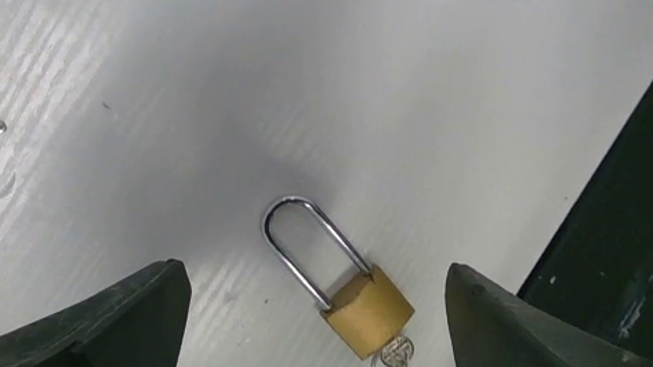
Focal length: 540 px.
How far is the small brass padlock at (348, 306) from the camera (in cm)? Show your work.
Physical size ≈ 2.9 cm
Edges: (328, 324), (385, 276)
Size in pixels = sqrt((385 - 328)^2 + (324 - 276)^2) = 75 px
Distance = focal length * physical size / size in pixels = 540 * 2.9 / 75 = 20.9 cm
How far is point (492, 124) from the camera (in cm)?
22.3
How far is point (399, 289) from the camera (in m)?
0.227
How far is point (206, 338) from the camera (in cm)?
20.3
